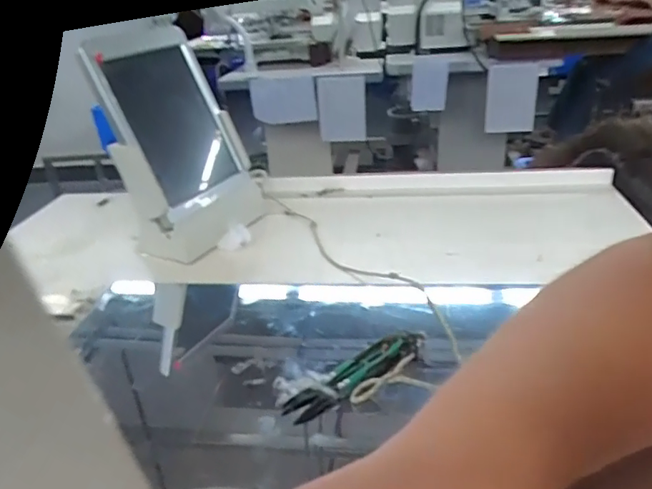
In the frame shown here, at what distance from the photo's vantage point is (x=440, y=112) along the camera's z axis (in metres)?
2.49

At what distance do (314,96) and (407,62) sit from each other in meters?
0.45

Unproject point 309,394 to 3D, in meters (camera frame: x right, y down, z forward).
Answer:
(-0.012, 0.107, 0.379)

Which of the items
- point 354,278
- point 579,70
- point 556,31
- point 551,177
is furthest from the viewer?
point 579,70

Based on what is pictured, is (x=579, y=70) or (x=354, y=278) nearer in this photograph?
(x=354, y=278)

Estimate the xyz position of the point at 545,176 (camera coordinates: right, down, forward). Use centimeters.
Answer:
(29.6, -9.2, 71.4)

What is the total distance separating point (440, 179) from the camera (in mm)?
746

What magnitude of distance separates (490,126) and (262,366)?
2287 mm

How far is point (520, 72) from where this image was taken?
212.7 centimetres

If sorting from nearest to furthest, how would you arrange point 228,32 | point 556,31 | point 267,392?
point 267,392 → point 556,31 → point 228,32

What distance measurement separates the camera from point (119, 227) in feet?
2.29

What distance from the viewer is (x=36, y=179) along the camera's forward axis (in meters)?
2.57

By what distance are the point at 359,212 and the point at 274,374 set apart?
0.38m

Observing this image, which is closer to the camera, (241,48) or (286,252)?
(286,252)

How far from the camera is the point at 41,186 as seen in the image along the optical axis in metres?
2.57

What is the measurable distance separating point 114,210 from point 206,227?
0.21 metres

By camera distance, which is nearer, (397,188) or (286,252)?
(286,252)

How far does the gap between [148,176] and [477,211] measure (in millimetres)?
426

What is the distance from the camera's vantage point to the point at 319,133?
2659mm

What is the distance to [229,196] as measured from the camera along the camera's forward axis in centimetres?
70.3

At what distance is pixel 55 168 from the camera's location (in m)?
2.53

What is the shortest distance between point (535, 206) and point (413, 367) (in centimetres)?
40.3

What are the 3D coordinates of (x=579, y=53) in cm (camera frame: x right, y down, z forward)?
(97.9, -73.8, 204.5)
